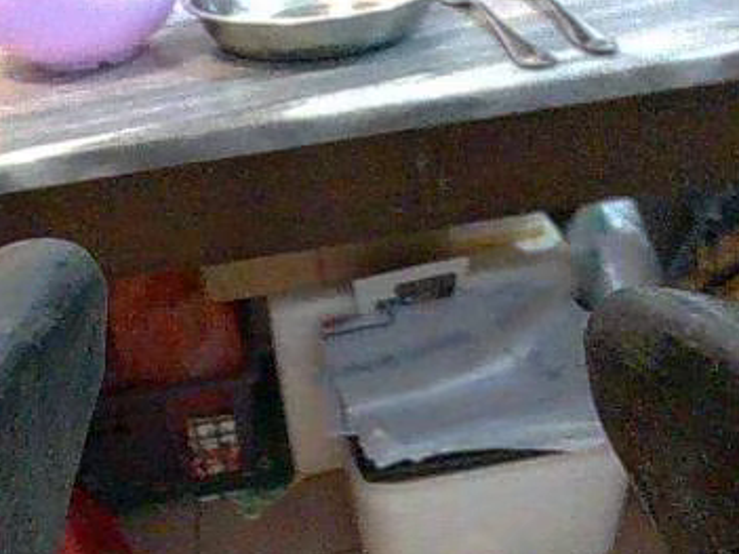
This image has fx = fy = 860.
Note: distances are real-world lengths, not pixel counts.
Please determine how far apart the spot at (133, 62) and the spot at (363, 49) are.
About 14.2 centimeters, straight-line.

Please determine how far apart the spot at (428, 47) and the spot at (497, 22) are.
About 5.1 centimeters, straight-line.

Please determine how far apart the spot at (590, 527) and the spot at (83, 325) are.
About 101.6 centimeters, straight-line.

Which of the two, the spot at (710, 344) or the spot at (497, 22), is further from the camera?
I'd go with the spot at (497, 22).

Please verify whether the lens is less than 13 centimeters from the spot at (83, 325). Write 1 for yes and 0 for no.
1

